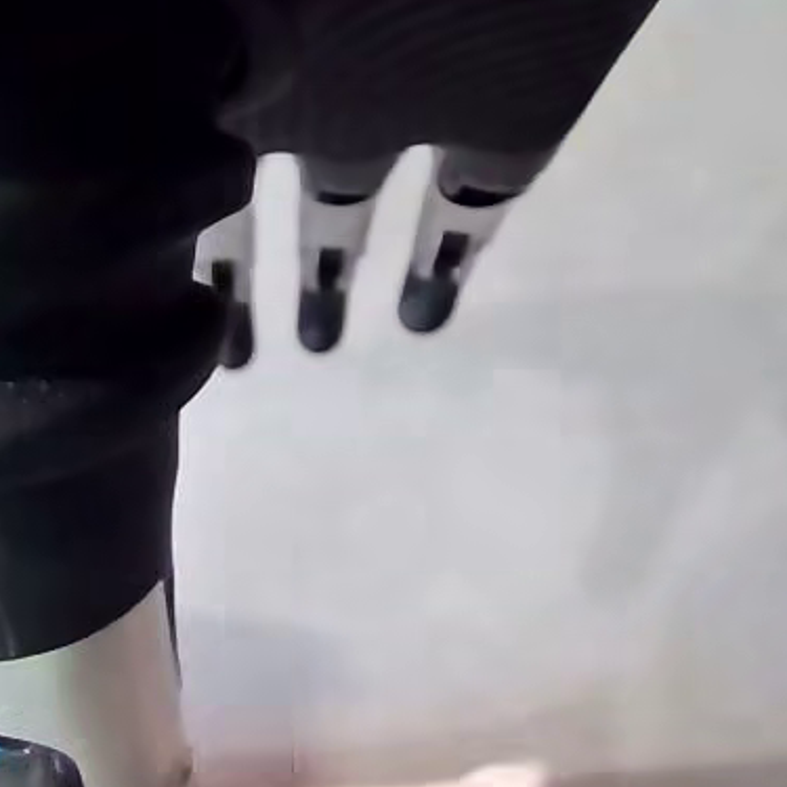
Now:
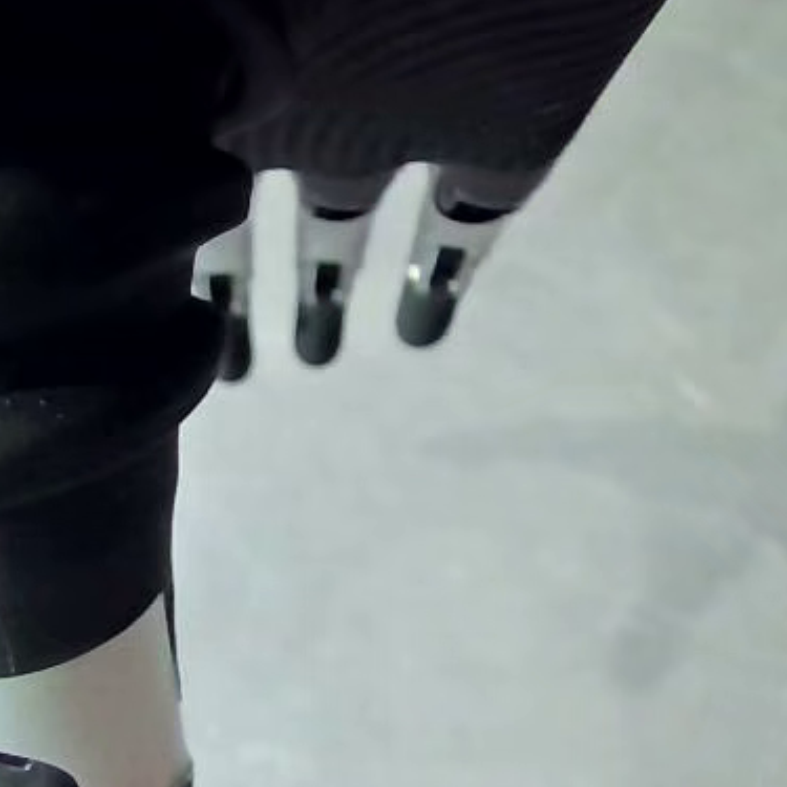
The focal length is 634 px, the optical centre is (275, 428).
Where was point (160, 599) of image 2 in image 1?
on the gripper
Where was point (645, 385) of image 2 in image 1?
[762, 128]
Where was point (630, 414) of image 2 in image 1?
[736, 158]
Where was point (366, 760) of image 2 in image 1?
[366, 452]
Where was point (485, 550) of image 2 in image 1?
[537, 274]
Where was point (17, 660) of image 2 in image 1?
on the gripper
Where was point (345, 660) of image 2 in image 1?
[364, 354]
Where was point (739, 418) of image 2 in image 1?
out of view
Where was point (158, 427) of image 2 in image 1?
on the gripper
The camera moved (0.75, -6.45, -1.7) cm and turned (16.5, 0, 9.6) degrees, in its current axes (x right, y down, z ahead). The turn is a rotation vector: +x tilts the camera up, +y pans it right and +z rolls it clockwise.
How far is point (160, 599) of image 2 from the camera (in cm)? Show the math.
Same point in image 1: it moves with the camera, so can't triangulate
Estimated depth: about 8.4 cm
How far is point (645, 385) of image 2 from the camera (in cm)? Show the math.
Same point in image 1: (762, 128)
Lens distortion: small
With the camera's turn undone = (762, 128) rotated by (-16.5, 0, -9.6) degrees = (676, 262)
Parallax in y = 262 - 385 = -123 px
Pixels from centre = 262 - 428 = -166 px
Depth = (focal length * move down - pixels from centre * move ahead) / parallax = (634 * (-6.45) - (-166) * (-1.7)) / (-123) = (-4089.3 - 282.2) / (-123) = -4371.5 / (-123) = 35.5 cm
